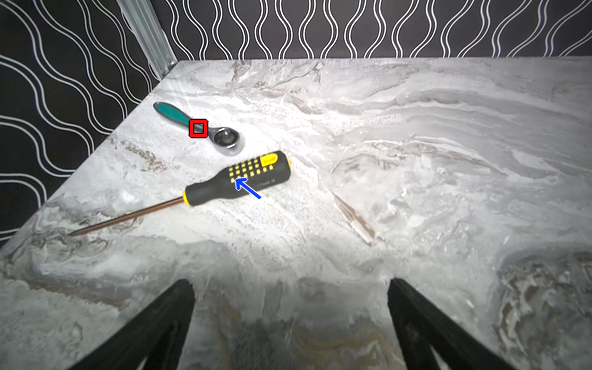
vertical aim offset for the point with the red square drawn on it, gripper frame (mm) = up by 22
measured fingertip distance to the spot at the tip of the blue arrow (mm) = 107
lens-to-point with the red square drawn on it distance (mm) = 251
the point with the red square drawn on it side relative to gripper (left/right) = left
